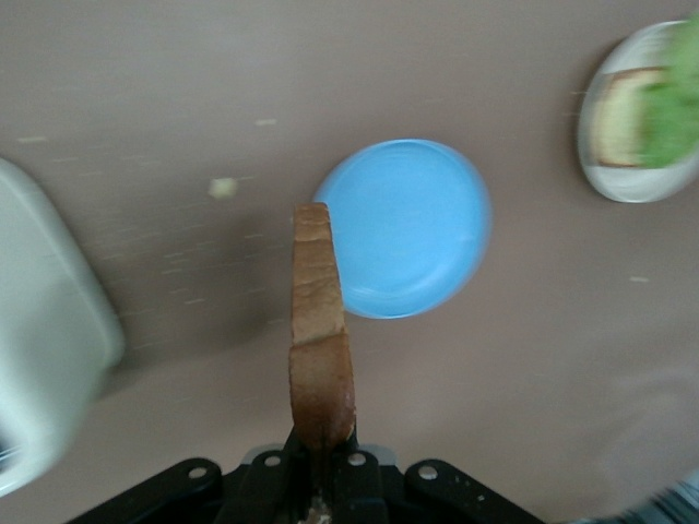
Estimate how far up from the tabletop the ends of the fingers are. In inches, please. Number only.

11.9

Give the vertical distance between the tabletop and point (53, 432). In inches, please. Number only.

6.0

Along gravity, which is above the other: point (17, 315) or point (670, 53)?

point (17, 315)

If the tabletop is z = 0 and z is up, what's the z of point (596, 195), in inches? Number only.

0.0

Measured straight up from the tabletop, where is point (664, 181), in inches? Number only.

0.8

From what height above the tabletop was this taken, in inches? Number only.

16.9

